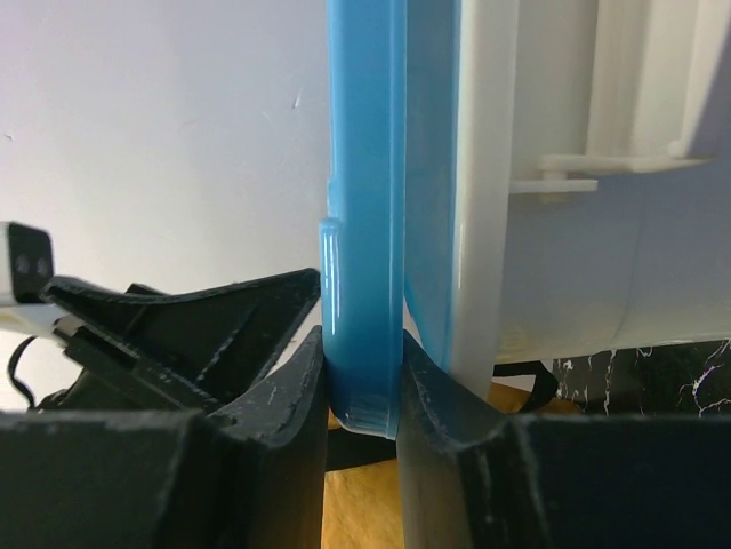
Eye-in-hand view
* **range to the white box wall located at (548, 229):** 10 centimeters
* **the spot at pixel (42, 110)/the spot at pixel (151, 379) farther from lens:** The spot at pixel (42, 110)
* **the white box wall located at (548, 229) → the spot at pixel (393, 464) length:** 29 centimeters
* **depth of the spot at pixel (0, 317):** 21 centimeters
